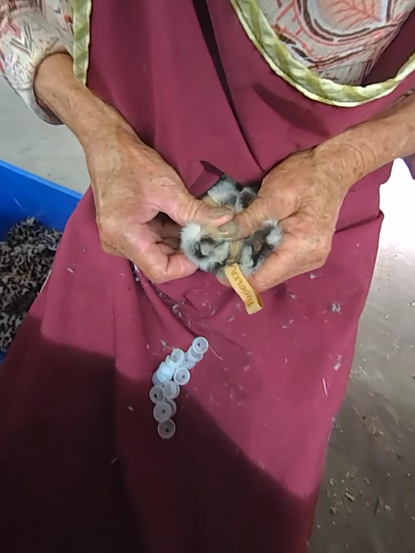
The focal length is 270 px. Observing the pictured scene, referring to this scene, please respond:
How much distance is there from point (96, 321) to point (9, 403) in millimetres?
97

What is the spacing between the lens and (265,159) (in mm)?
182

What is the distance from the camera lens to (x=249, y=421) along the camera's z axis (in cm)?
21.8

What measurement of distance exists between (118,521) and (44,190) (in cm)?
112.6

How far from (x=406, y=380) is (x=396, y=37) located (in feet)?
3.26

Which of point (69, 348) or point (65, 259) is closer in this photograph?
point (69, 348)

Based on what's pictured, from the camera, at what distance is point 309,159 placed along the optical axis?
0.587 feet

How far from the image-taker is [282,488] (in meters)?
0.20

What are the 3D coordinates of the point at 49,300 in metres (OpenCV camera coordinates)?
(-0.159, 0.024, 0.275)

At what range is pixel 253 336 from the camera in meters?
0.24

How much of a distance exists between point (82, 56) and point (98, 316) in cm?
21.0

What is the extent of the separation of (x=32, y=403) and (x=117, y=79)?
26.4 centimetres

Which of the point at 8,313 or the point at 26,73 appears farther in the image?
the point at 8,313

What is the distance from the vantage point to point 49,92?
0.715ft

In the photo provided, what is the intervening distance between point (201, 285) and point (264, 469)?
0.16m

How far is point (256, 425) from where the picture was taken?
0.703ft

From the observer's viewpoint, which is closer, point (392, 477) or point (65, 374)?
point (65, 374)

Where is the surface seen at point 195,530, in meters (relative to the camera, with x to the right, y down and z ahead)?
(-0.009, 0.204, 0.219)

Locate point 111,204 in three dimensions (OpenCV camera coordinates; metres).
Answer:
(-0.062, -0.046, 0.176)

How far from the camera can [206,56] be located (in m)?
0.13

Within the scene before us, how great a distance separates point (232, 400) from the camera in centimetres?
23.5

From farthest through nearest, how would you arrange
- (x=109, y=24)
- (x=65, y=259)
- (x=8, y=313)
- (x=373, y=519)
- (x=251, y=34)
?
(x=8, y=313) → (x=373, y=519) → (x=65, y=259) → (x=109, y=24) → (x=251, y=34)

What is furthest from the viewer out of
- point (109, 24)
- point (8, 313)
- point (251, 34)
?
point (8, 313)
